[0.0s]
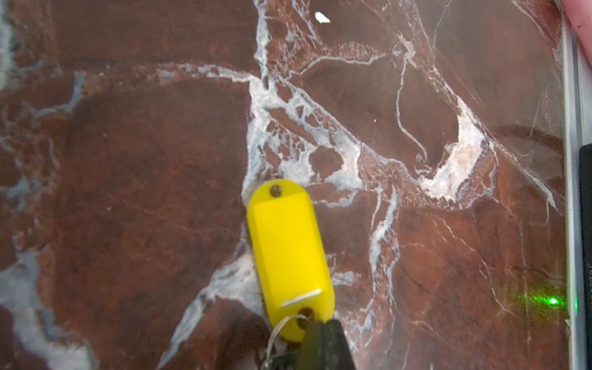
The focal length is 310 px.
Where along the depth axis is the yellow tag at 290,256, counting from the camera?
Around 4.1 inches.
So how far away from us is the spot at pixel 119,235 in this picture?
Around 3.7 inches.
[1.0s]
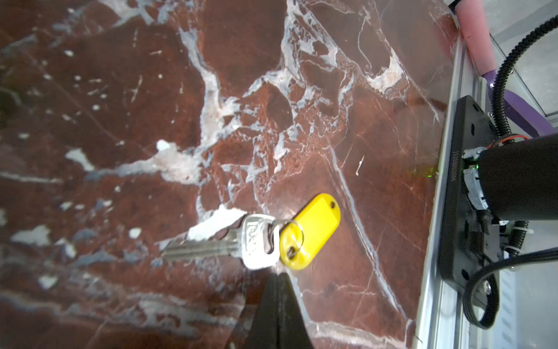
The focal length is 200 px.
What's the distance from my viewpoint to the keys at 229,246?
Around 3.7 inches.
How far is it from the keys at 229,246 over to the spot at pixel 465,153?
Around 9.1 inches.
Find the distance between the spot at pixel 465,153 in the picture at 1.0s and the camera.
Around 7.4 inches.
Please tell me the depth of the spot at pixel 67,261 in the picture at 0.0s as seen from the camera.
Around 3.5 inches.
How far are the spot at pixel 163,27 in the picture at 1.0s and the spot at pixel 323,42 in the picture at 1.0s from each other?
Around 4.4 inches.
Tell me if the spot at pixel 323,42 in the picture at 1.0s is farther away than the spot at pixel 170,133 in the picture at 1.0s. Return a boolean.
True
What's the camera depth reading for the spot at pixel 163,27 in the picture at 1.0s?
Around 4.0 inches.
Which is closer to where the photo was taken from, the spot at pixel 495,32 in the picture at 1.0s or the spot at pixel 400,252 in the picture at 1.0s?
The spot at pixel 400,252 in the picture at 1.0s.
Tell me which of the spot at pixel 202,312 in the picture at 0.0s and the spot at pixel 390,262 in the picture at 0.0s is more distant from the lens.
The spot at pixel 390,262 in the picture at 0.0s.
